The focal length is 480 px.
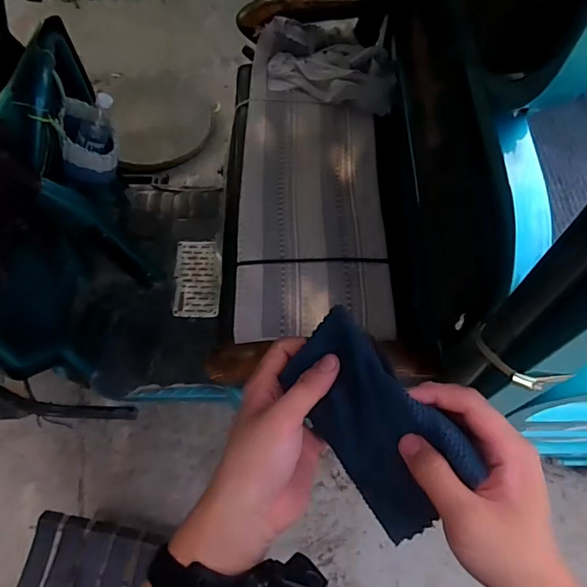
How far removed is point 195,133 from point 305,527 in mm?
1415

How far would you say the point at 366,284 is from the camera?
834mm

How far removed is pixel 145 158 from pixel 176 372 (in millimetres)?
906

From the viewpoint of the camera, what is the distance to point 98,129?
1.05 m

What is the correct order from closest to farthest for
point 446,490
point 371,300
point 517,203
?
1. point 446,490
2. point 517,203
3. point 371,300

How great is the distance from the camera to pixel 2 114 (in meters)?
0.83

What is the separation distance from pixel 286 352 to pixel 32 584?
36.83 inches

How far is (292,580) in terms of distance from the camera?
0.30 m

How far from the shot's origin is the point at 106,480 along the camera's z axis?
130.9 cm

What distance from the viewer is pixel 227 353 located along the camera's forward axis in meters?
0.70

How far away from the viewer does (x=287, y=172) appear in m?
0.95

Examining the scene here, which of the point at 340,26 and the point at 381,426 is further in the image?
the point at 340,26

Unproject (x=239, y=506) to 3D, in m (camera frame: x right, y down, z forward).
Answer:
(-0.035, 0.136, 0.309)

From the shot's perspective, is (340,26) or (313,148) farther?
(340,26)

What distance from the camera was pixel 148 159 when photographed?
1722 mm

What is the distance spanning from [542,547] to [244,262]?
66.3 cm

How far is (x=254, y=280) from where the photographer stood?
0.84 metres

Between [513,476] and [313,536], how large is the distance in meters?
1.13

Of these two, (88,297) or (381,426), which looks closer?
(381,426)

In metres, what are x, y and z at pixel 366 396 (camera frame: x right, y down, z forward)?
(0.049, 0.069, 0.325)

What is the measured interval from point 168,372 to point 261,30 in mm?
785

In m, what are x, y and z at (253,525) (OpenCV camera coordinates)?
(-0.026, 0.149, 0.311)

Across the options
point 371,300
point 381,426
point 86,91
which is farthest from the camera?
point 86,91
